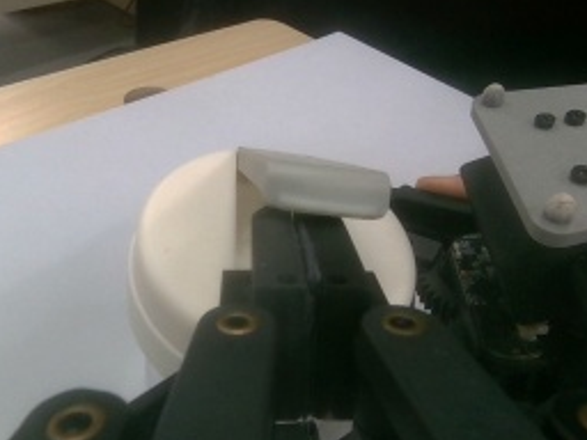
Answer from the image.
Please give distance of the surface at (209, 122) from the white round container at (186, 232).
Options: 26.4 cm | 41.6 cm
26.4 cm
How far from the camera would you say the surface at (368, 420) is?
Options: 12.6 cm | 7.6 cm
7.6 cm
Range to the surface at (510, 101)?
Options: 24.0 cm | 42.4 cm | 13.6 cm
13.6 cm
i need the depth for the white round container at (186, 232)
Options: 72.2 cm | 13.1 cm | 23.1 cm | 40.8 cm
13.1 cm
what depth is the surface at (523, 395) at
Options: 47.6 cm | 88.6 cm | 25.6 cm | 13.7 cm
13.7 cm
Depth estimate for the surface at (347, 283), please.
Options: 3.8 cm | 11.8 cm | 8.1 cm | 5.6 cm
8.1 cm
